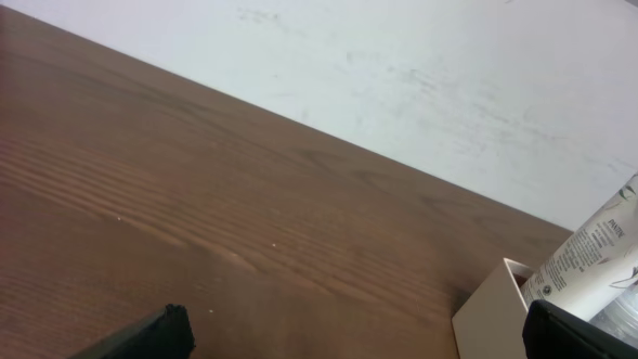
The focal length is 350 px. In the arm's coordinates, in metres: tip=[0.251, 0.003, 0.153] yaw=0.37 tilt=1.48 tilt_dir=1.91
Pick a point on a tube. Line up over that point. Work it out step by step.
Tube: pixel (636, 228)
Going straight down, the gripper lands: below the image
Gap right in the image: about 0.194 m
Gap up in the image: about 0.120 m
Image right, in the arm's axes = (cos(yaw), sin(yaw)) = (cos(0.37), sin(0.37)) = (0.932, 0.362)
Image up, in the arm's axes = (-sin(yaw), cos(yaw)) = (-0.362, 0.932)
Move = gap right * image right + gap up * image up = 0.194 * (0.932, 0.362) + 0.120 * (-0.362, 0.932) = (0.137, 0.182) m
Goal = tip + move = (0.251, 0.003) + (0.137, 0.182) = (0.388, 0.185) m
Distance to move = sqrt(0.137^2 + 0.182^2) = 0.228 m
Already lined up (within 0.02 m)? 0.228 >= 0.02, so no
